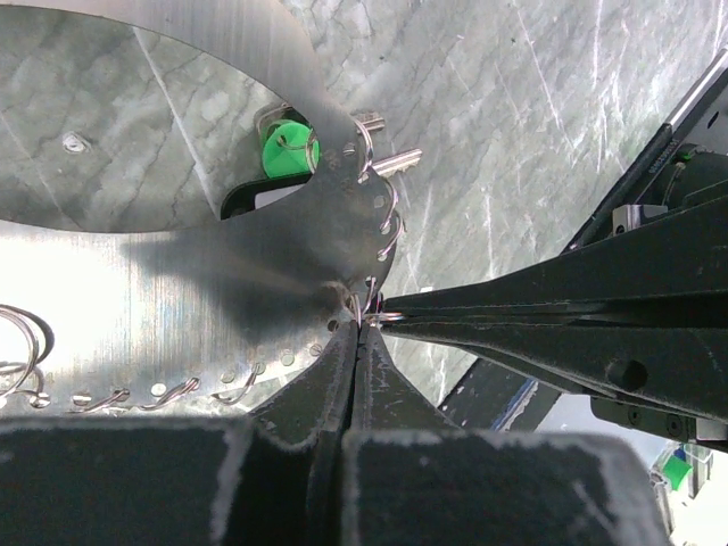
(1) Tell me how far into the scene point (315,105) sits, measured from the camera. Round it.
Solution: roughly 16 centimeters
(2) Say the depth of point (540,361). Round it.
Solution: roughly 13 centimeters
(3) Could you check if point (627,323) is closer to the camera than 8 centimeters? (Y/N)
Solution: N
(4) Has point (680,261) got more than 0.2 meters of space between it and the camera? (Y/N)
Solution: N
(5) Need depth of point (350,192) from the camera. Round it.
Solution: roughly 16 centimeters
